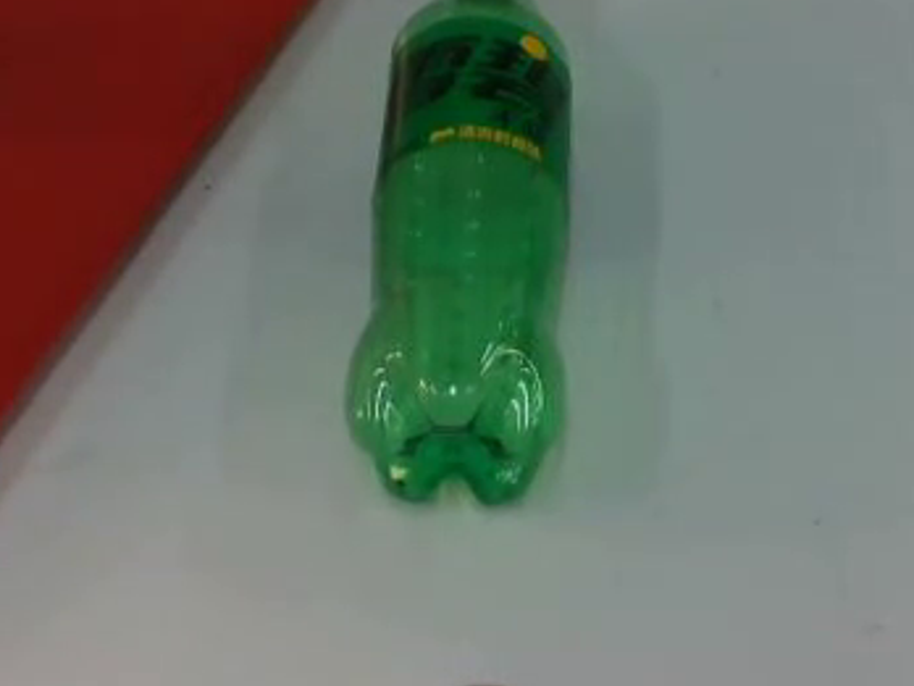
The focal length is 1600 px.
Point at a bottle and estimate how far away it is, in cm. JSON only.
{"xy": [458, 387], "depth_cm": 44.0}
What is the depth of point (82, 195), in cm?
55.1
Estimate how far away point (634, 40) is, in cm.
60.1
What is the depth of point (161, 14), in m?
0.614
